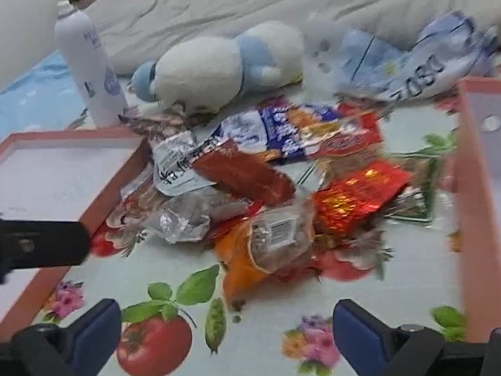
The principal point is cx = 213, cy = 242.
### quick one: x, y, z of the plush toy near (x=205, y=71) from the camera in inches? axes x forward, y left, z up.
(22.6, 1.0, 7.1)

